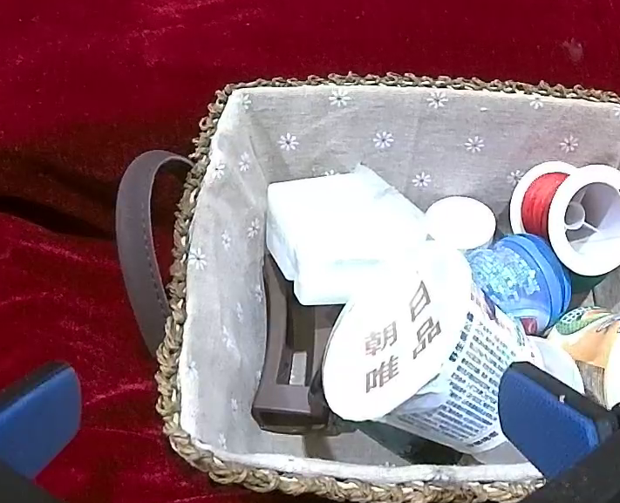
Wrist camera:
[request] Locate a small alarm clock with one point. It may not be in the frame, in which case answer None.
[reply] None
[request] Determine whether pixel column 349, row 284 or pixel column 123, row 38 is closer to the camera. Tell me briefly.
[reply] That would be pixel column 349, row 284.
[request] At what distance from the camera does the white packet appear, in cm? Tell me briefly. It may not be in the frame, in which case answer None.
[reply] 28.1 centimeters from the camera.
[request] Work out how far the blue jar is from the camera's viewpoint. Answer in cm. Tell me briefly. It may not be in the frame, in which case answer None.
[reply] It's 28.9 centimeters away.
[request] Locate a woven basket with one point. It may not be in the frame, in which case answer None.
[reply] column 191, row 295
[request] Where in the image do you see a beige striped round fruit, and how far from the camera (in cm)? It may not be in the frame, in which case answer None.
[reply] None
